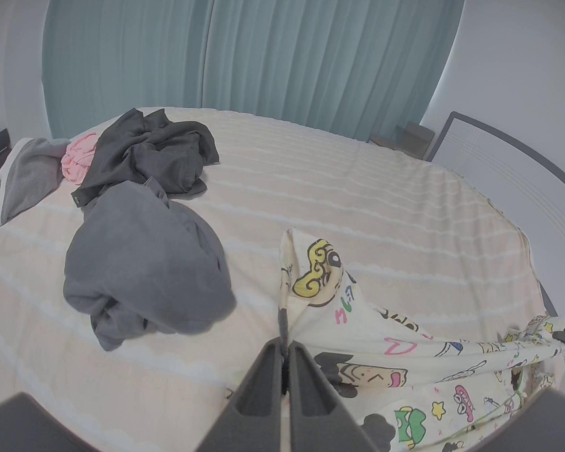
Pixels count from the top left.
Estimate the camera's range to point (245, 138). 60.7 centimeters
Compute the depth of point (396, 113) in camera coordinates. 129.2 centimeters
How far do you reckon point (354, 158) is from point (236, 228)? 60.4 centimeters
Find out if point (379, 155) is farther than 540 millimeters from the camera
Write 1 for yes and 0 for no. 1
